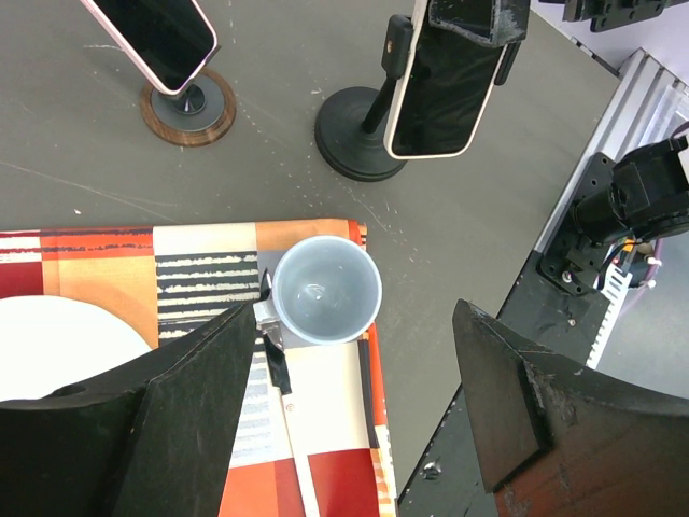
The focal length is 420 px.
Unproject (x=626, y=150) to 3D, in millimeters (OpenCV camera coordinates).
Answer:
(377, -149, 568)

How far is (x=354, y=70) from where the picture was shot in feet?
1.626

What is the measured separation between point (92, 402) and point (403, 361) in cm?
38.5

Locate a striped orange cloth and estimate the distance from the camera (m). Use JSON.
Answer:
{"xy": [205, 275], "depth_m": 0.396}

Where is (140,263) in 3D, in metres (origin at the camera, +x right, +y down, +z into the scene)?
(-0.190, 0.004, 0.379)

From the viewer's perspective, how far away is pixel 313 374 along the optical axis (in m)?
0.398

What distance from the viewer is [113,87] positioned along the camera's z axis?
422mm

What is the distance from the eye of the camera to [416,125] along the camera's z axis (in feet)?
1.046

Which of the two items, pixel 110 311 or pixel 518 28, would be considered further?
pixel 110 311

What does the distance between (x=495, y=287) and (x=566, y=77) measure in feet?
1.086

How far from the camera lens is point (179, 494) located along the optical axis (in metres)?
0.087

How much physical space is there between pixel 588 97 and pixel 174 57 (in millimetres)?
531

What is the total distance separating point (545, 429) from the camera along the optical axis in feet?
0.252

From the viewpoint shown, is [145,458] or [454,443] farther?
[454,443]

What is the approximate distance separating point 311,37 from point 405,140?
0.833ft

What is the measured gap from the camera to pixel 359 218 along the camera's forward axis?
453mm

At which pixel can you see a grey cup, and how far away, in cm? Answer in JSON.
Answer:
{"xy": [325, 290], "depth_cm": 39.5}

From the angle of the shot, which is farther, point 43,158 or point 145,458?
point 43,158

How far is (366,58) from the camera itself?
504 millimetres
